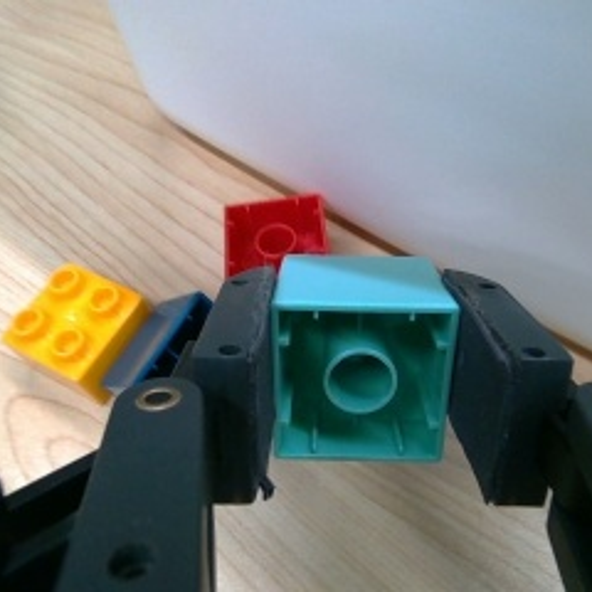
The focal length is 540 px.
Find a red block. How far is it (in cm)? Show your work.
Pixel: (275, 230)
Opposite edges: (226, 241), (324, 228)
Apparent size = sqrt((324 - 226)^2 + (241 - 228)^2) = 99 px
True size ≈ 3.1 cm
Depth = focal length * true size / apparent size = 540 * 3.1 / 99 = 16.9 cm
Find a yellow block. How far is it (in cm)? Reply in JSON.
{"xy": [75, 326], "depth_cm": 15.7}
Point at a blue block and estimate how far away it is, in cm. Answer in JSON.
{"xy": [161, 341], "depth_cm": 14.0}
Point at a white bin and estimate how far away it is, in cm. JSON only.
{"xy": [534, 149], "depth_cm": 11.0}
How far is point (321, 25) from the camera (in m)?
0.122
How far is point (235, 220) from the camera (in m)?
0.172
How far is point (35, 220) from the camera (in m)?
0.210
